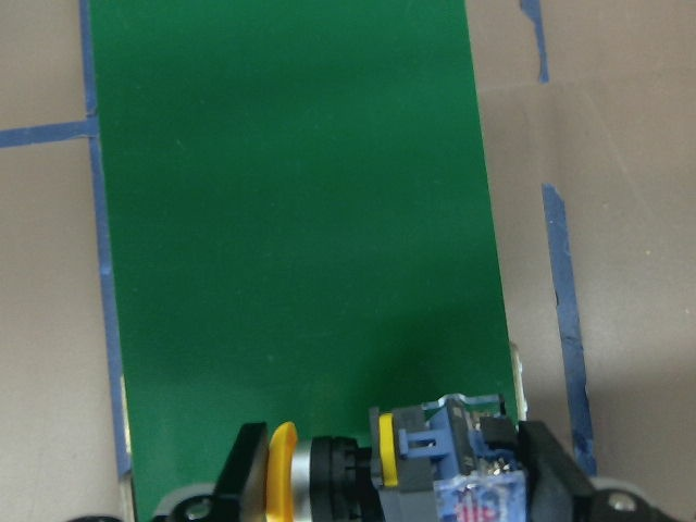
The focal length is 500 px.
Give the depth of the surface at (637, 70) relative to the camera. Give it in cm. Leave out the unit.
25.4
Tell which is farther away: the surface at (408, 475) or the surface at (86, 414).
surface at (86, 414)
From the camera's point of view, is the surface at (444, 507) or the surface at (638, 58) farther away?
surface at (638, 58)
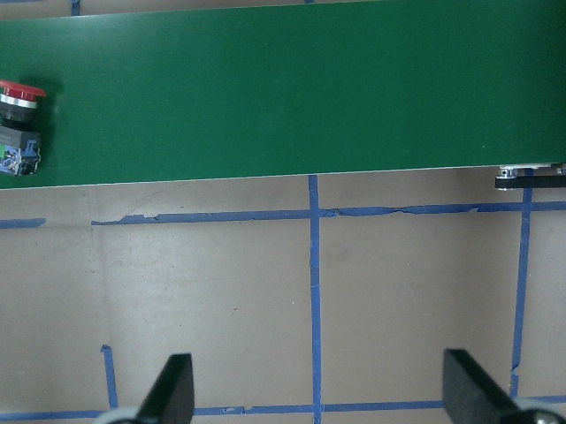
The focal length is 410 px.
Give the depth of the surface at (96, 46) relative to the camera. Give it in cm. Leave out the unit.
36.6
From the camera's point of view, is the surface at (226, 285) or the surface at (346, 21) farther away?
surface at (226, 285)
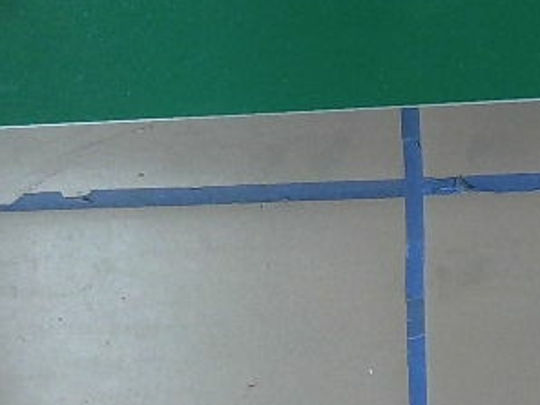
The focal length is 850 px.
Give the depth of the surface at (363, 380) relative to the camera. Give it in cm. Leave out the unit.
47.4
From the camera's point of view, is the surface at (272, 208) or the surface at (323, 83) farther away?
surface at (272, 208)
